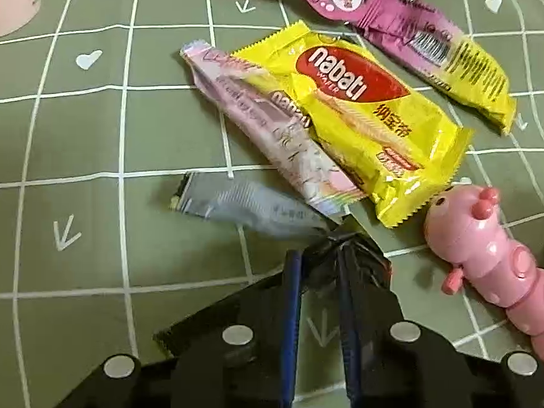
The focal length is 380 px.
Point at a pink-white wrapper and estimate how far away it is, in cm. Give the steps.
Pixel: (270, 135)
Opposite edges: (252, 142), (291, 105)
Apparent size = √((291 - 252)² + (142 - 105)²) = 54 px
Real size ≈ 2.4 cm
Distance = focal length · real size / apparent size = 380 · 2.4 / 54 = 16.9 cm
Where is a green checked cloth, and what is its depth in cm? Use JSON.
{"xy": [10, 178], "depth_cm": 12.8}
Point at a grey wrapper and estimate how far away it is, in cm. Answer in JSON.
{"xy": [245, 206], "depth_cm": 14.1}
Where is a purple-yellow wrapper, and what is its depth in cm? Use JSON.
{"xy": [443, 55], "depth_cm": 23.9}
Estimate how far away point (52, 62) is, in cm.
16.5
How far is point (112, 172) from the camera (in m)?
0.147
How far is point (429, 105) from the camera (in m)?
0.193
